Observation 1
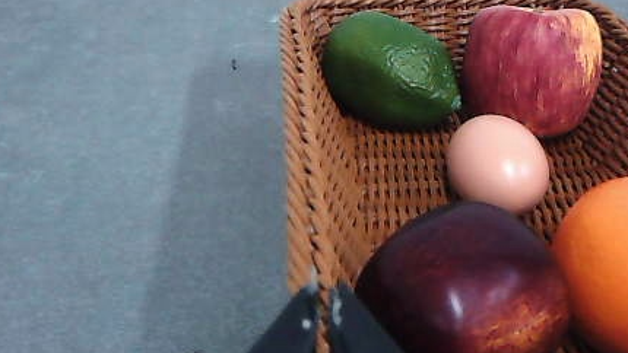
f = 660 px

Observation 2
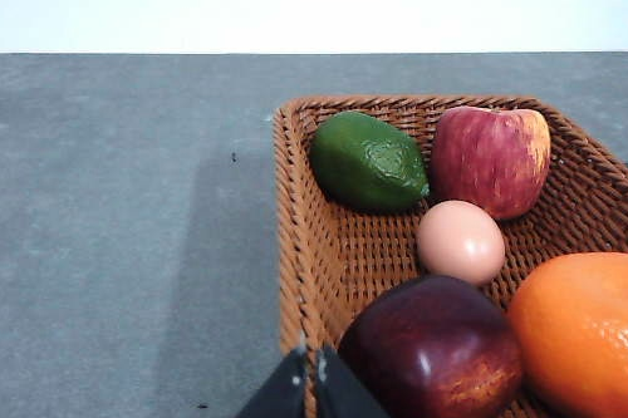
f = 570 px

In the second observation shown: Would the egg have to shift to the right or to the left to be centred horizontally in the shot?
Left
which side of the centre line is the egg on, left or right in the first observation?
Right
